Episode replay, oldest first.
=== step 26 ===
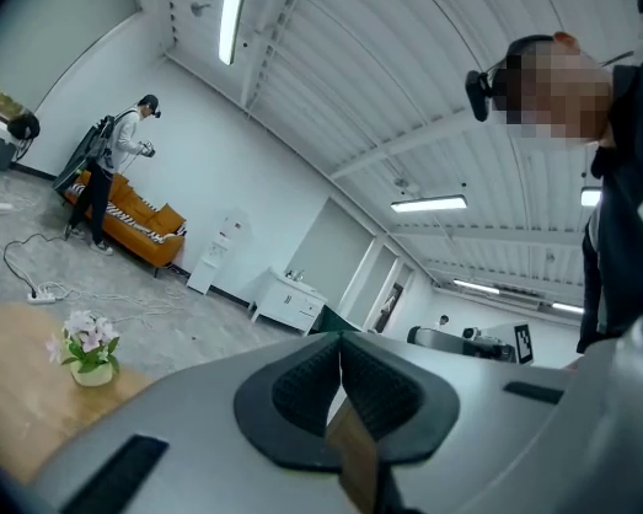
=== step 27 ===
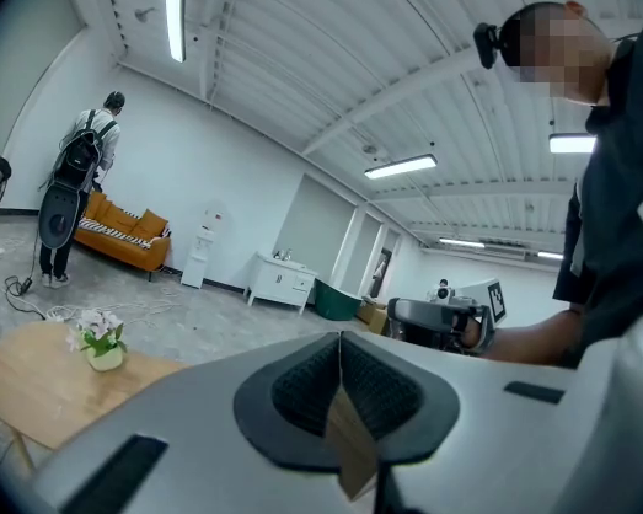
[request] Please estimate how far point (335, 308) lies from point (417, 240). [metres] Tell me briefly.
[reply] That's roughly 3.52m.
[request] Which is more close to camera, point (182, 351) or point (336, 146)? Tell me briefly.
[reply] The closer one is point (182, 351).
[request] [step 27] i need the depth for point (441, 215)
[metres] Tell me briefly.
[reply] Depth: 3.59m.
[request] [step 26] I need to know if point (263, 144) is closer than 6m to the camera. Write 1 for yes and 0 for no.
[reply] 1
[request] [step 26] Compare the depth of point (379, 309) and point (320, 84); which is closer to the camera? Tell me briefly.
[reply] Point (320, 84) is nearer.
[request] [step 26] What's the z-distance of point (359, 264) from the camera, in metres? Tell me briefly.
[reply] About 4.25m.
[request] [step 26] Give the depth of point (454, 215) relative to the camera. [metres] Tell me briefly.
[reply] Roughly 2.57m from the viewpoint.
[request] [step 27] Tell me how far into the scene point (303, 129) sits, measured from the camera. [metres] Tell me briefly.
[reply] Approximately 2.71m.
